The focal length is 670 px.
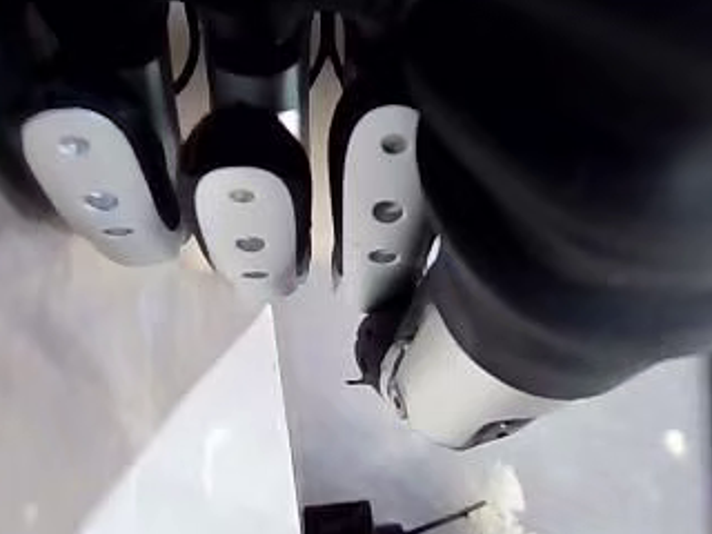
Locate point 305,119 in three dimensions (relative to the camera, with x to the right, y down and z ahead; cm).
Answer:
(-0.8, -2.3, 10.6)

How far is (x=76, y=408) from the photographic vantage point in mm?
127

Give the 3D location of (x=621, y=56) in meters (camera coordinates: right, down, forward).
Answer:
(0.020, -0.015, 0.051)

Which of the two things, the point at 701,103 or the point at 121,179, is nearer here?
the point at 701,103

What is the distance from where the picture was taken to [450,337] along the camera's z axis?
9.2 cm

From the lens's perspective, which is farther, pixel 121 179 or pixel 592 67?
pixel 121 179

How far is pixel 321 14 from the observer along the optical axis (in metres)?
0.086

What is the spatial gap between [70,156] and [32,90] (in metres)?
0.010

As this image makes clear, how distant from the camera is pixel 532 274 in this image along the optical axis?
0.069m

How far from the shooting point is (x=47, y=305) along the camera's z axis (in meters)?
0.113

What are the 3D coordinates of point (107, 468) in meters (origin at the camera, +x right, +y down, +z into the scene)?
(-0.054, 0.044, 0.143)

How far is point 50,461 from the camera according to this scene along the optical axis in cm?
11.8

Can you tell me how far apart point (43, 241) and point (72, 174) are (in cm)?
1.8

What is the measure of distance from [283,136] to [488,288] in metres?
0.041

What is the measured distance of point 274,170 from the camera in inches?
3.75

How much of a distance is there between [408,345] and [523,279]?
4.3 centimetres

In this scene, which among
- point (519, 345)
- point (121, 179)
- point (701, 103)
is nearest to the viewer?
point (701, 103)

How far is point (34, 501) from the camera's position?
0.370ft

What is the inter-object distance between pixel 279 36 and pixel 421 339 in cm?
4.8

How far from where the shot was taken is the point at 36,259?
4.29 inches

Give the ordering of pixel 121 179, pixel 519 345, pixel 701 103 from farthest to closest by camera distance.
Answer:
pixel 121 179, pixel 519 345, pixel 701 103
